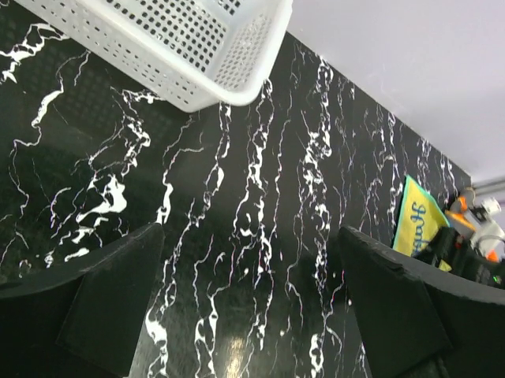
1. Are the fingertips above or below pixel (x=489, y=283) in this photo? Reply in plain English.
The fingertips appear above pixel (x=489, y=283) in the photo.
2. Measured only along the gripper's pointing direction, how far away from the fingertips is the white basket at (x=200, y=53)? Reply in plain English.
In the gripper's forward direction, the gap from the tips to the white basket at (x=200, y=53) measures 13.2 inches.
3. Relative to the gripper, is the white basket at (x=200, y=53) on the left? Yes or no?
Yes
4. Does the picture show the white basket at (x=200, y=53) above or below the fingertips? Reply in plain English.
In the picture, the white basket at (x=200, y=53) is above the fingertips.
